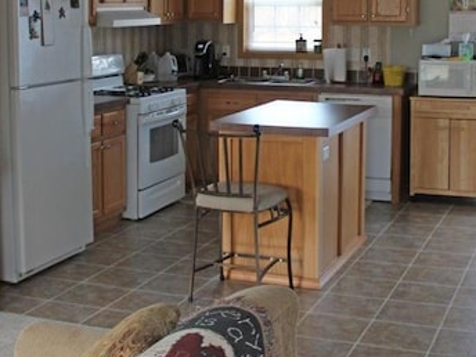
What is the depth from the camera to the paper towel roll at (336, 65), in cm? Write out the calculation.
Edge pixels: (335, 47), (334, 82)
True size parallel to the image plane ≈ 30.4 cm
Apparent size = √((335 − 334)² + (82 − 47)²) = 35 px
Focal length ≈ 860 px
Depth = focal length × true size / apparent size = 860 × 30.4 / 35 = 747.0 cm
